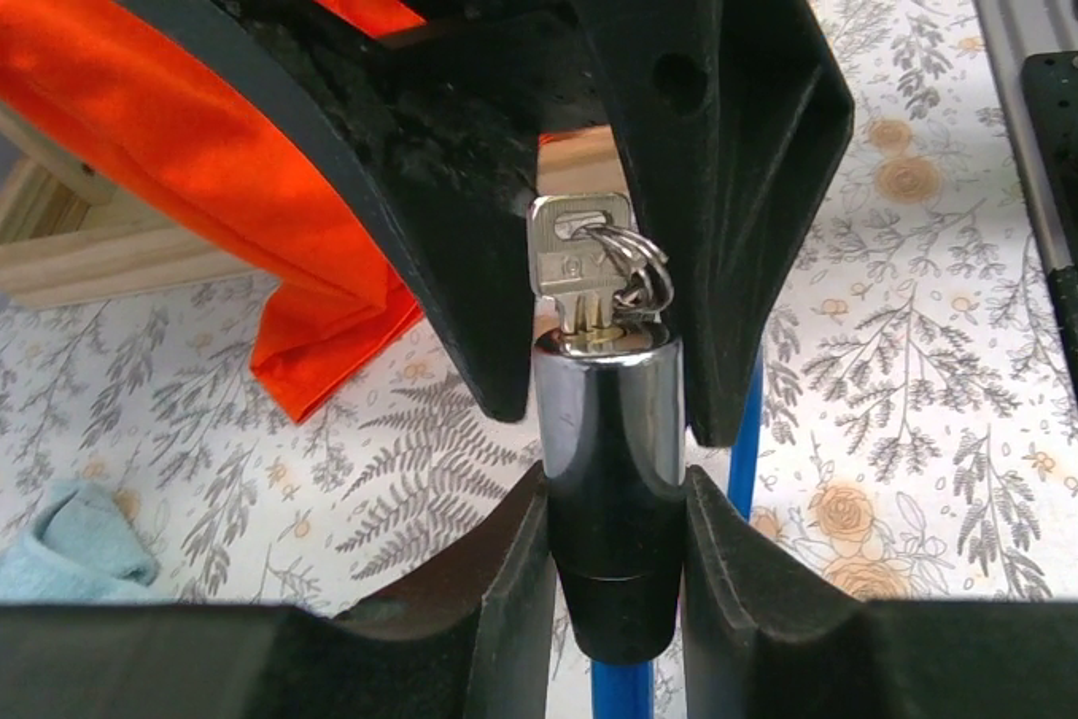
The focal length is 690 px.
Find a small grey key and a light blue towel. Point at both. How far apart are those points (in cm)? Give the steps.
Small grey key: at (576, 277), depth ≈ 10.8 cm
Light blue towel: at (80, 560), depth ≈ 34.0 cm
Gap across the image ≈ 28.9 cm
Depth gap = 34.0 - 10.8 = 23.2 cm
Distance = √(gap across the image² + depth gap²) = √(28.9² + 23.2²) = 37.1 cm
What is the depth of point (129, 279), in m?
0.470
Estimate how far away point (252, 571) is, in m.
0.361
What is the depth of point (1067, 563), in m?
0.299
